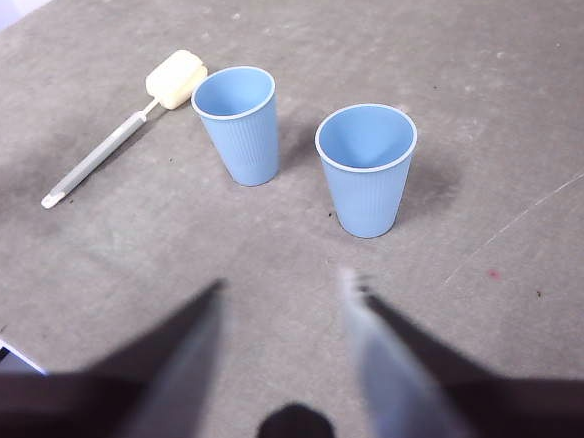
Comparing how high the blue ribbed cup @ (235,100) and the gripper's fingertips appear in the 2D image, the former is higher.
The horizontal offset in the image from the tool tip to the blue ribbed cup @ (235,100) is 2 inches left.
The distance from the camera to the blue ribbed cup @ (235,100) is 19 inches.
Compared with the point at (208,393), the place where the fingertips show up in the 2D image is higher.
